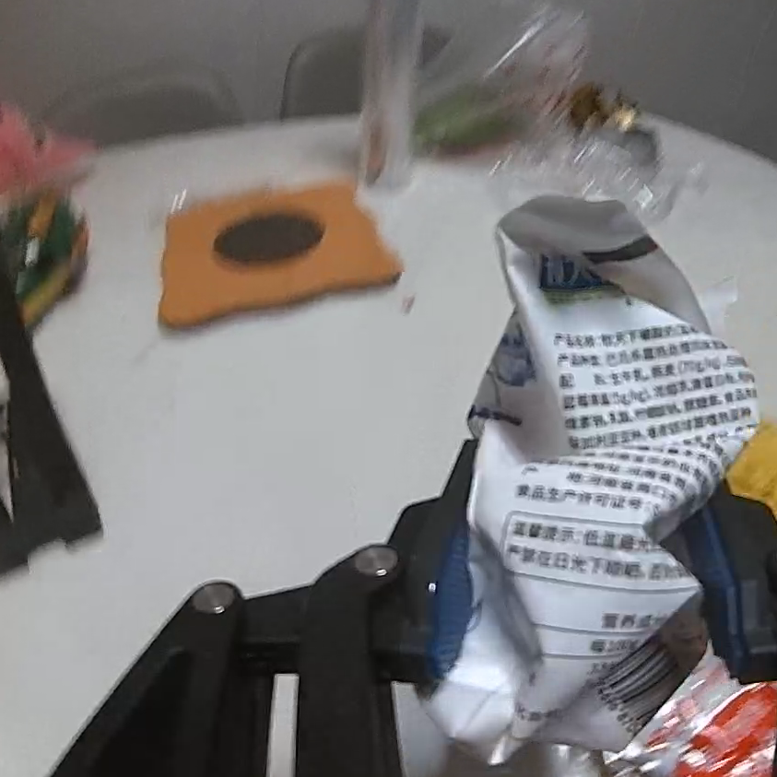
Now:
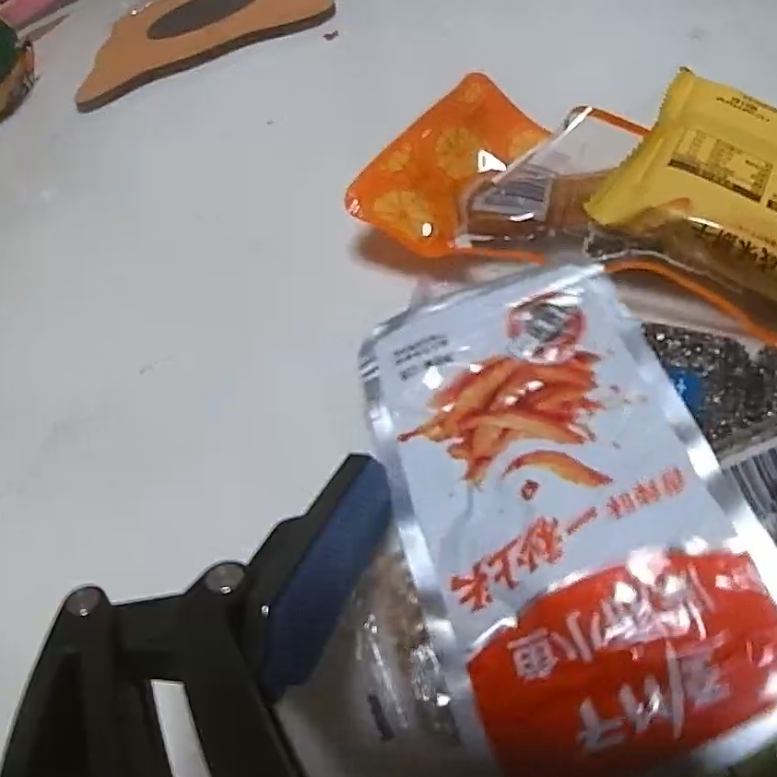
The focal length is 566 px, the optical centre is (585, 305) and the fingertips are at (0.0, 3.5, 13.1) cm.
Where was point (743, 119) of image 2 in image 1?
[760, 442]
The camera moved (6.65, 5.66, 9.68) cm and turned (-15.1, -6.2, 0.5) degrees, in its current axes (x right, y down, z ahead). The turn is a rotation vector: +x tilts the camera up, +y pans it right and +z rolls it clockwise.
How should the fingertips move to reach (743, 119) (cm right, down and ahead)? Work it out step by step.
Match in image 1: (760, 442)
Lens distortion: too large to triangulate
Depth by eye: about 17.5 cm
Right of the camera: about 5.2 cm
Down from the camera: about -6.2 cm
Offset = (right, down, depth) - fingertips = (5.2, -6.2, 17.5) - (0.0, 3.5, 13.1) = (5.2, -9.7, 4.4) cm
Between the fingers? no
